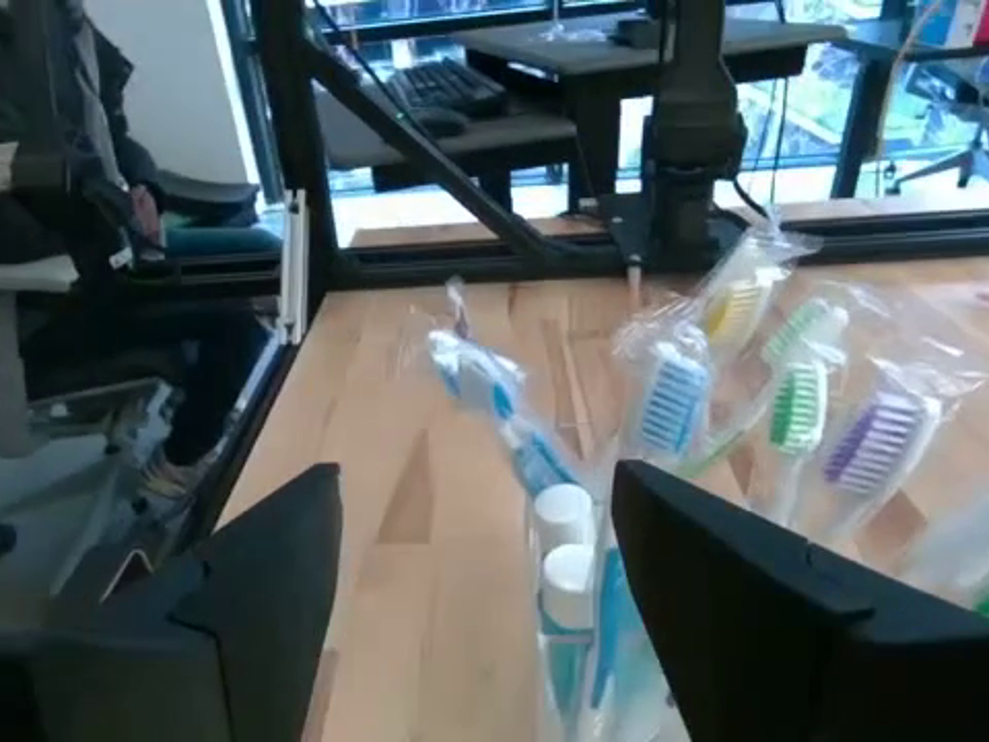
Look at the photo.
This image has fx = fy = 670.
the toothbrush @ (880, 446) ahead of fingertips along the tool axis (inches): 2
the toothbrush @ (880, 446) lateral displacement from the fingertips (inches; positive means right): +4
